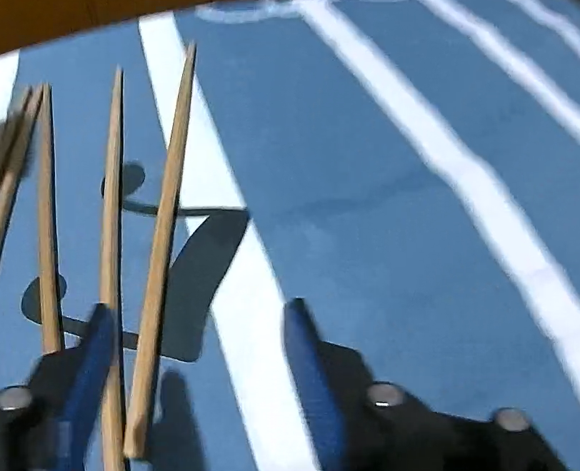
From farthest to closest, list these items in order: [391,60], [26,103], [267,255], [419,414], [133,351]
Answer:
[391,60] > [26,103] > [267,255] > [133,351] > [419,414]

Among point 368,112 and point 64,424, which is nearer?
point 64,424

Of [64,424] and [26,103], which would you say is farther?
[26,103]

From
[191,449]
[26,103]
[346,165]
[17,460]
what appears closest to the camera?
[17,460]

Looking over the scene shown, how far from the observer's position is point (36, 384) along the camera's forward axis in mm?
76

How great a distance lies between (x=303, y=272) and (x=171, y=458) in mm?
91

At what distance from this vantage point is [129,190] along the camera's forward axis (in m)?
0.208

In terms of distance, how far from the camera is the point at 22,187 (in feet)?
0.678

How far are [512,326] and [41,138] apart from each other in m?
0.267

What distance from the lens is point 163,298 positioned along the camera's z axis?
173 millimetres

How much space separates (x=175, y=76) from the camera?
0.881ft

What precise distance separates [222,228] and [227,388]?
0.074 m

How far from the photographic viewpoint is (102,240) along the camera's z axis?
0.606 ft

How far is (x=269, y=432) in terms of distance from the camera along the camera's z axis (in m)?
0.144

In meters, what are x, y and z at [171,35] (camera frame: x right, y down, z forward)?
(-0.086, -0.153, 0.302)

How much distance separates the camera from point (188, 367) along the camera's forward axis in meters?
0.157

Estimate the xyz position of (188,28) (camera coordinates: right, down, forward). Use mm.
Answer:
(-74, -160, 308)

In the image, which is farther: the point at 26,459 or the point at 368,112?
the point at 368,112

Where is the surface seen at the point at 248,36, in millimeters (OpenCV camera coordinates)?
(-27, -146, 301)

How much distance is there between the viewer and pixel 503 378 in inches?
6.18

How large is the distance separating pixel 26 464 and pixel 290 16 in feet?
1.131

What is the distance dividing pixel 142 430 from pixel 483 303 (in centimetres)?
14.4

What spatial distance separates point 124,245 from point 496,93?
258 millimetres
